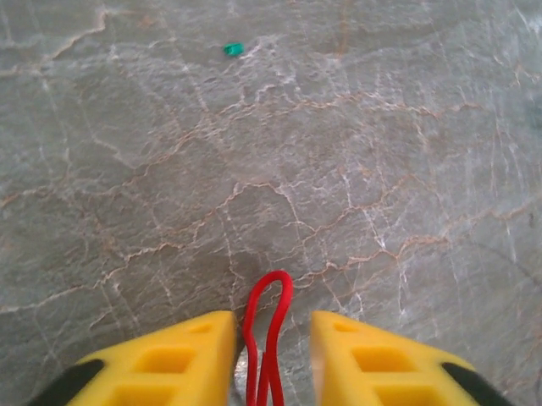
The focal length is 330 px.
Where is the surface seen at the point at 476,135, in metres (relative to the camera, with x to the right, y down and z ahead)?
(0.097, -0.032, 0.153)

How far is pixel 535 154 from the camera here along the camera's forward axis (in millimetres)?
173

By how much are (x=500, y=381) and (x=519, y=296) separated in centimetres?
4.3

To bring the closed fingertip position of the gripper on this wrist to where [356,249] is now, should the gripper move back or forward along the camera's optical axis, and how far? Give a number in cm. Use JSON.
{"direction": "forward", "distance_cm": 3.1}

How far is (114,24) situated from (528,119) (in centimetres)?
19.4

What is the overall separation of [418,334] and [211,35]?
0.139m

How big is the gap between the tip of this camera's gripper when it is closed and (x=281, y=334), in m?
0.021

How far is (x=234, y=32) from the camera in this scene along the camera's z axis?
0.103 metres

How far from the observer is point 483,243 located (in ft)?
0.515

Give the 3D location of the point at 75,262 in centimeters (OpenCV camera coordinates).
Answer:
(-5.0, 1.5, 8.6)

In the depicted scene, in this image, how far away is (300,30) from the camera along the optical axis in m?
0.112

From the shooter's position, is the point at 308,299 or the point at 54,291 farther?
the point at 308,299

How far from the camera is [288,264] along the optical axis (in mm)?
113

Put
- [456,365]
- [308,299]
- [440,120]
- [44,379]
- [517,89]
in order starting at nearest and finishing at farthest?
[456,365]
[44,379]
[308,299]
[440,120]
[517,89]

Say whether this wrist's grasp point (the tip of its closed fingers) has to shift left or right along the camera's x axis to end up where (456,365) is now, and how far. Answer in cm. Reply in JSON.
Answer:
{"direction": "right", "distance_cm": 3.5}

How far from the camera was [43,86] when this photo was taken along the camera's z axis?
0.082m

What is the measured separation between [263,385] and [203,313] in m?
0.030

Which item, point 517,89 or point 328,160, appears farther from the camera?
point 517,89

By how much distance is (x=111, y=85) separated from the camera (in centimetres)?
8.9

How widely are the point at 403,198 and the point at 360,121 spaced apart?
3.7 centimetres

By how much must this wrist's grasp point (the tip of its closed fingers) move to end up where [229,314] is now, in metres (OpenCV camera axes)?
(-0.011, -0.006, -0.006)

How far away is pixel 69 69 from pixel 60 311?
0.204 ft

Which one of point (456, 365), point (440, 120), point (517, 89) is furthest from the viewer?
point (517, 89)

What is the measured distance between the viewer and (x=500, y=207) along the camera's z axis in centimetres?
16.2

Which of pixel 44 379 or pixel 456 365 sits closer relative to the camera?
pixel 456 365

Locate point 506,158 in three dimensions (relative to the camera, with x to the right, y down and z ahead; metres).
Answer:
(0.118, -0.022, 0.163)

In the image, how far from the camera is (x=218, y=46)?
0.331 feet
